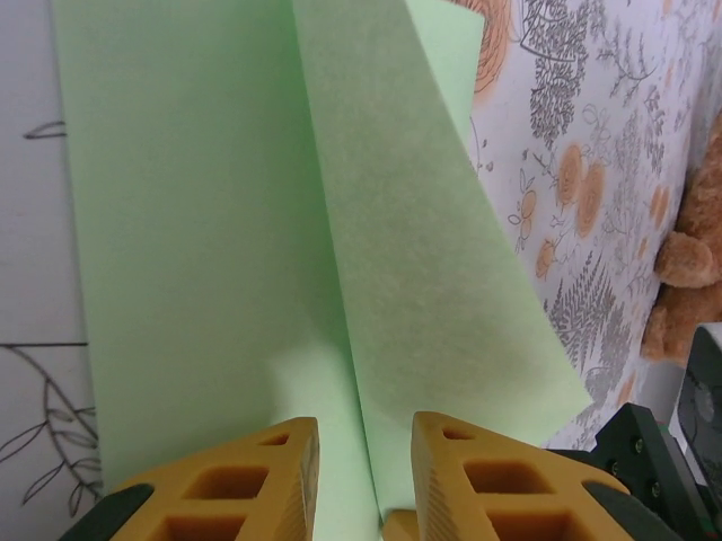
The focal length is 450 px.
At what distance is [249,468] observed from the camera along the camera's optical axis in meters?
0.071

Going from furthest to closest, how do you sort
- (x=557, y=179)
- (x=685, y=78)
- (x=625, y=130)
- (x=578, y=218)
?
(x=685, y=78) > (x=625, y=130) > (x=578, y=218) > (x=557, y=179)

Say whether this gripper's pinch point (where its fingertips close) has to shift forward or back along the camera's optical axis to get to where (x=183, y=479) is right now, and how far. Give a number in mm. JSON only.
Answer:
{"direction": "back", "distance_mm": 28}

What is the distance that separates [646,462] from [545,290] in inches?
3.45

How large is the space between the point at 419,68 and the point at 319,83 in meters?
0.018

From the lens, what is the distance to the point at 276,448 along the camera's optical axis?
7.5 centimetres

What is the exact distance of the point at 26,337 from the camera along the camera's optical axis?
0.062m

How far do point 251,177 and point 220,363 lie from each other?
0.120 feet

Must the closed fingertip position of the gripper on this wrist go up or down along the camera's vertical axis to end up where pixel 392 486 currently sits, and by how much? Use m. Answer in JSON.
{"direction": "down", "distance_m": 0.030}

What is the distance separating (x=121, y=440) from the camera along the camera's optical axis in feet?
0.248

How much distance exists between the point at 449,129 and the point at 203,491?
7.1cm

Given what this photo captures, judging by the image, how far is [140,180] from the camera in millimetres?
68

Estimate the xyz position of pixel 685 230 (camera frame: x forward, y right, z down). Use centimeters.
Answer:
(45.2, 33.9, -4.1)

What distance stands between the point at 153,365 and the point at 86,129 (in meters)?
0.040

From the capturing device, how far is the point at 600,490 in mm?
60

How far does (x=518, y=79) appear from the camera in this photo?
0.480 ft

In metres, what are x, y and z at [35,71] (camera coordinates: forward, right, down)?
(0.056, -0.041, -0.025)

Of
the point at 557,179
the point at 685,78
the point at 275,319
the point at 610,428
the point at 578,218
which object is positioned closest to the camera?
the point at 275,319

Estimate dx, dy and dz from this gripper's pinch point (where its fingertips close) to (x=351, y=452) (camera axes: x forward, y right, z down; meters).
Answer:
(0.033, -0.003, 0.017)

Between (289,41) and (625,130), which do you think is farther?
(625,130)

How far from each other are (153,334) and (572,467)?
0.231ft

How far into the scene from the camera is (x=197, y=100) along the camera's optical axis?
72 millimetres

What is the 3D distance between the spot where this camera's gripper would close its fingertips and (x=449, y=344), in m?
0.027

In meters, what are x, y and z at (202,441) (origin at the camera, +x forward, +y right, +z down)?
(0.088, -0.031, 0.034)

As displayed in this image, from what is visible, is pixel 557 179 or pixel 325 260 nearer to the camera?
pixel 325 260

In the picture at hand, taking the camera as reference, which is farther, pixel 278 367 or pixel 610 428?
pixel 610 428

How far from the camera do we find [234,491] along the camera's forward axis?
7.3 cm
